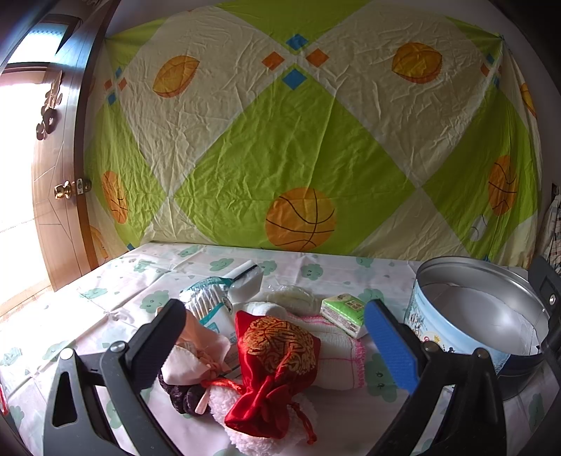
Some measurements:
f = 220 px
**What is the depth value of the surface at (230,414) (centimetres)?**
About 8.7 centimetres.

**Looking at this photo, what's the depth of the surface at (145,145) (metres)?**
About 0.445 metres.

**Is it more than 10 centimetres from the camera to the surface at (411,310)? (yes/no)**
Yes.

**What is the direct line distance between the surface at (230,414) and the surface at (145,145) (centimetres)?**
About 58.5 centimetres.

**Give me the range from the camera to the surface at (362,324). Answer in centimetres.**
About 21.5 centimetres.

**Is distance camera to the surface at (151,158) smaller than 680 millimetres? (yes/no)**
Yes.

